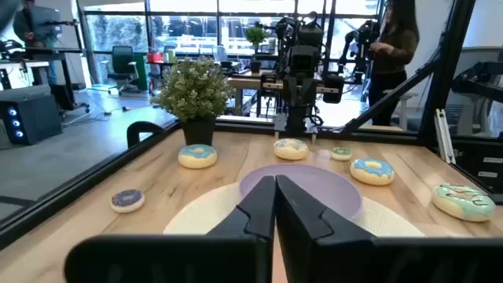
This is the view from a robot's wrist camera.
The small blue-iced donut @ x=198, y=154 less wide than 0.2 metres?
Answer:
Yes.
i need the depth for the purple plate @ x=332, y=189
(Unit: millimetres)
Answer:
454
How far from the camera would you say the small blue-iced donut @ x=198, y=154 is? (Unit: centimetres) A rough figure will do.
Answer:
54
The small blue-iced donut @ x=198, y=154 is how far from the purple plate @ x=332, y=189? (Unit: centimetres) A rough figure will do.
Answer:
28
